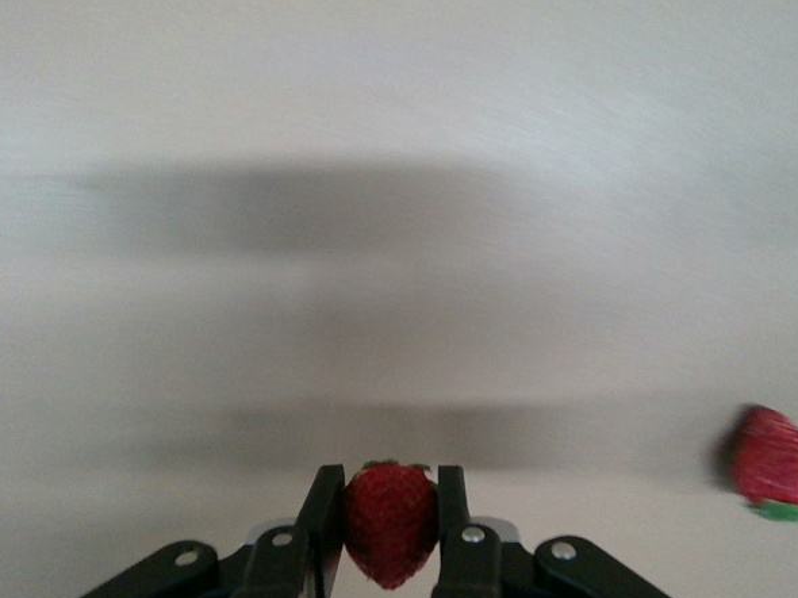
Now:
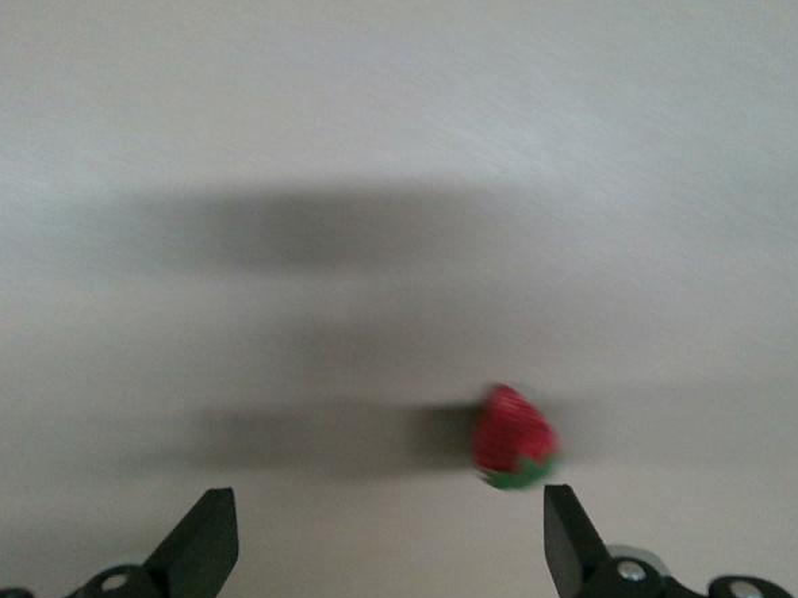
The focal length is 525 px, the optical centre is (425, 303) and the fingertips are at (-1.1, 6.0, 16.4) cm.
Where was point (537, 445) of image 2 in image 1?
out of view
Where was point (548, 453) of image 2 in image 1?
out of view
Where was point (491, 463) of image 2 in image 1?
[771, 492]
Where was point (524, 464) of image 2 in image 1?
out of view
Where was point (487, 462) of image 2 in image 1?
[764, 490]
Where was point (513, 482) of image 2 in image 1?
out of view
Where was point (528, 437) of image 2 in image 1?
out of view
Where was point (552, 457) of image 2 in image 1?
out of view
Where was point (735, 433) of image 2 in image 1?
out of view
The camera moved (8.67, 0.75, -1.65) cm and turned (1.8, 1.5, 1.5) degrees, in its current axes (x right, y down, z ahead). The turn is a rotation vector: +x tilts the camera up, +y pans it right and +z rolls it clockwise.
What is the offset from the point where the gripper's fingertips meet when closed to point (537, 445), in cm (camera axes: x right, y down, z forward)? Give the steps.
Match in image 1: out of view, so can't triangulate
Depth by eye ~ 18.5 cm
Right of the camera = (x - centre x) * depth / focal length = (537 - 425) * 18.5 / 525 = 3.9 cm
Down from the camera = (y - centre y) * depth / focal length = (445 - 303) * 18.5 / 525 = 5.0 cm
Offset = (right, down, depth) - fingertips = (3.9, 5.0, 18.5) - (-1.1, 6.0, 16.4) = (5.0, -1.0, 2.1) cm
Would closing now pinch that exact spot? no
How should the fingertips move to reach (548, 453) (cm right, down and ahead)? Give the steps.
Match in image 1: out of view, so can't triangulate
Depth by eye ~ 18.5 cm
Right of the camera = (x - centre x) * depth / focal length = (548 - 425) * 18.5 / 525 = 4.3 cm
Down from the camera = (y - centre y) * depth / focal length = (453 - 303) * 18.5 / 525 = 5.3 cm
Offset = (right, down, depth) - fingertips = (4.3, 5.3, 18.5) - (-1.1, 6.0, 16.4) = (5.4, -0.7, 2.1) cm
Would closing now pinch that exact spot? no
